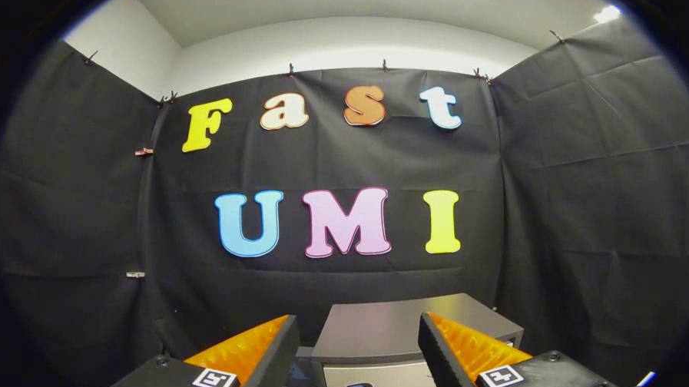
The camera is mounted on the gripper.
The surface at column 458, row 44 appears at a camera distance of 133 cm.
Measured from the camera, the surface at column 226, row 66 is 133 cm away.
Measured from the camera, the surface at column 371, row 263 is 98 cm away.
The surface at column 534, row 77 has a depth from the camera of 83 cm.
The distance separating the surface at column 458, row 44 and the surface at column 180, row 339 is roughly 271 cm.
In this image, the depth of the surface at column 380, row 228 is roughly 101 cm.
